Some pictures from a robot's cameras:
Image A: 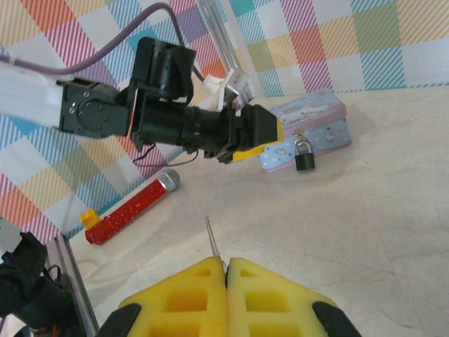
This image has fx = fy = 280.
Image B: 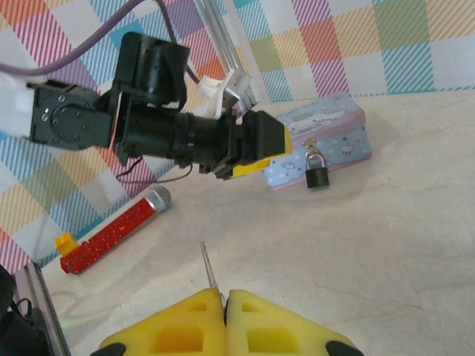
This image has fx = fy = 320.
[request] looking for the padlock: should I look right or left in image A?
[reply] right
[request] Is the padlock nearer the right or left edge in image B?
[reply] right
